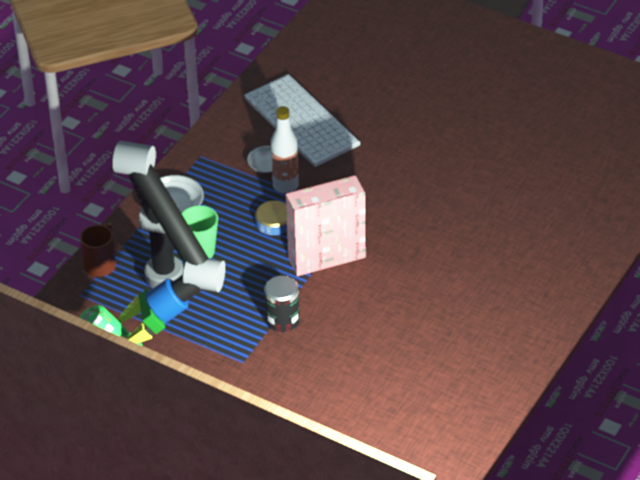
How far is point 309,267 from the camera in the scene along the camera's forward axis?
5160 mm

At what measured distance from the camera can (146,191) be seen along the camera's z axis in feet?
15.572

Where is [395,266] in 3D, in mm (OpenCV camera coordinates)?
(170, 60, 5183)

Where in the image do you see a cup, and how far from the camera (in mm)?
[203,226], 5216 mm

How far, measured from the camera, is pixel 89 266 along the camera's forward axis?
5.161 m

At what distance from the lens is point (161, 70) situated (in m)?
6.624

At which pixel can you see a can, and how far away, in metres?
[282,304], 4.977 metres

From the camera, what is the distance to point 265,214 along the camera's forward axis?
525.7cm

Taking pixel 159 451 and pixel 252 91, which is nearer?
pixel 159 451

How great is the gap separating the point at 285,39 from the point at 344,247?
79.8 cm

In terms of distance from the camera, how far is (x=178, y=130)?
6461mm

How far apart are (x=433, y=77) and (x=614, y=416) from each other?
94.9cm

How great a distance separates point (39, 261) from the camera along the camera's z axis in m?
6.107

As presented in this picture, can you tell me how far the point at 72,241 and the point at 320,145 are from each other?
999 mm

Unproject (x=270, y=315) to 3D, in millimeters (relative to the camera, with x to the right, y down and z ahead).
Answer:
(-108, 164, 5016)

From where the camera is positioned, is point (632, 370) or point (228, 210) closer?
point (228, 210)

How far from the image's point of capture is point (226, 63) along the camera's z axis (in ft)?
21.854

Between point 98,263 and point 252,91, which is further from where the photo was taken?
point 252,91

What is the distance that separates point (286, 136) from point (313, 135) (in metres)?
0.233
